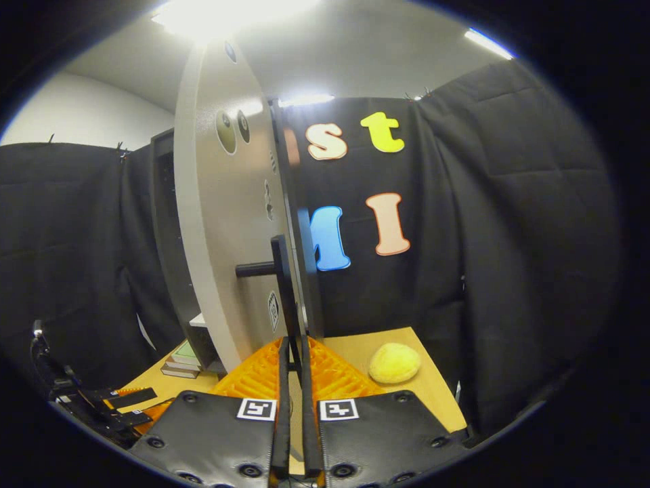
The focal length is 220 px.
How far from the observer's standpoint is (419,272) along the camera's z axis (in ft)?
3.19

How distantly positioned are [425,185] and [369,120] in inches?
18.51

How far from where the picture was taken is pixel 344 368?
89 millimetres

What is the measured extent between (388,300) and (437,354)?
464mm

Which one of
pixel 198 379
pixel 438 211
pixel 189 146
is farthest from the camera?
pixel 438 211

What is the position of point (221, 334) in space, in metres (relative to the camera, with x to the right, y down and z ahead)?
(-0.050, 0.051, 0.090)

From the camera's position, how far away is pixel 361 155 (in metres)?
0.96

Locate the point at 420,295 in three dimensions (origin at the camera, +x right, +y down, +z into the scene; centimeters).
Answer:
(48.0, 28.2, 97.6)

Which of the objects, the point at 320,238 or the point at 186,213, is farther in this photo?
the point at 320,238

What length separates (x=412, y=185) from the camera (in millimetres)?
988

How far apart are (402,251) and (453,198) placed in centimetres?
38.3

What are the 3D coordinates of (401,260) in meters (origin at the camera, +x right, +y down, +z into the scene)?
(0.370, 0.088, 1.005)

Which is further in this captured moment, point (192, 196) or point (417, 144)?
point (417, 144)

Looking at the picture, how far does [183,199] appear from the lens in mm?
78

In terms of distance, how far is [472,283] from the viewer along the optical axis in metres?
0.77

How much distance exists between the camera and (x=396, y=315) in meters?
1.02

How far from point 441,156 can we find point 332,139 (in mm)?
546

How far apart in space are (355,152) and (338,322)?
3.061 feet

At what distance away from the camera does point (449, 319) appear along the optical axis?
89.1 centimetres

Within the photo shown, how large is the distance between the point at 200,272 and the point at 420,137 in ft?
3.95

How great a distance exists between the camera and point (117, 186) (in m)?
0.73

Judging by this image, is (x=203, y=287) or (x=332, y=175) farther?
(x=332, y=175)

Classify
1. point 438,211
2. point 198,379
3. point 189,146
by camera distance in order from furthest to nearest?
point 438,211 > point 198,379 > point 189,146
